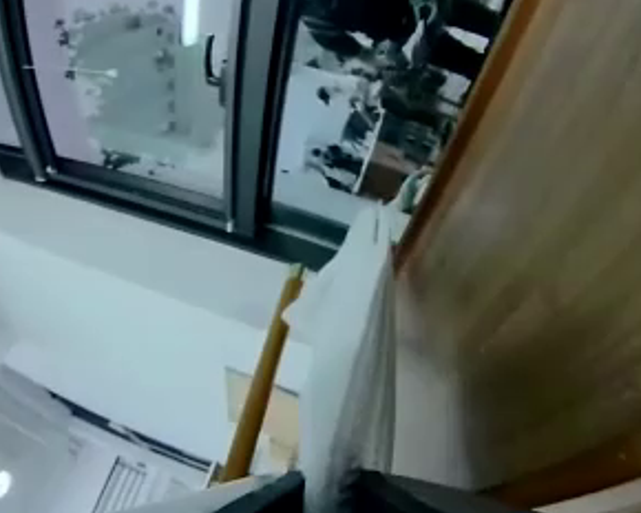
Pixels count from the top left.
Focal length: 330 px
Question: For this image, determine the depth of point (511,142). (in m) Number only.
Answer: 0.200

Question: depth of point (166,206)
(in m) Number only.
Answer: 1.028

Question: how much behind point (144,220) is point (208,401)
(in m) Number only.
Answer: 0.363

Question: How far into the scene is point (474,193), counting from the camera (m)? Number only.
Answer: 0.241

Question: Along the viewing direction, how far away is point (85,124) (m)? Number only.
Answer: 0.938

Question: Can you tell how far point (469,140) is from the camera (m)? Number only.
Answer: 0.271

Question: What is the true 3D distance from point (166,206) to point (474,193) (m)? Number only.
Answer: 0.999

